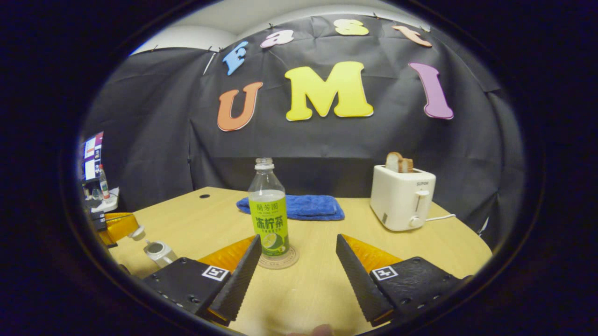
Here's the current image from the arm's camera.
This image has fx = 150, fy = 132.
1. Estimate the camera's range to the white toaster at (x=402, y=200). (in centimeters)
The white toaster at (x=402, y=200) appears at a camera distance of 27.6 centimeters.
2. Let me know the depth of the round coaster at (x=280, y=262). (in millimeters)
Relative to the camera, the round coaster at (x=280, y=262) sits at a depth of 229 millimeters.
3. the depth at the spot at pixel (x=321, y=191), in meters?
The spot at pixel (x=321, y=191) sits 0.613 meters from the camera.
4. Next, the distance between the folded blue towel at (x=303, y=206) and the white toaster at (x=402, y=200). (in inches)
The 3D distance between the folded blue towel at (x=303, y=206) and the white toaster at (x=402, y=200) comes to 11.7 inches.
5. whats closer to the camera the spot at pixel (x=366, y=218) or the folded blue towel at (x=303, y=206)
For the spot at pixel (x=366, y=218) versus the folded blue towel at (x=303, y=206), closer to the camera is the spot at pixel (x=366, y=218).
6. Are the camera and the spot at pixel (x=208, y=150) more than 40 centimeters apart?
yes
